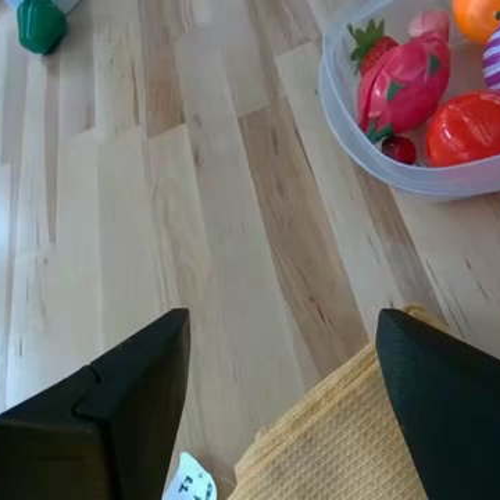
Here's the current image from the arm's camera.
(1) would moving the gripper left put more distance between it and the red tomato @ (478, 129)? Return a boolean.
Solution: true
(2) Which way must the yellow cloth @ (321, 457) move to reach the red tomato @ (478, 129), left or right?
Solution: right
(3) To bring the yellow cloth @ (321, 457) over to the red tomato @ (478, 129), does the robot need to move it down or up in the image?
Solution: up
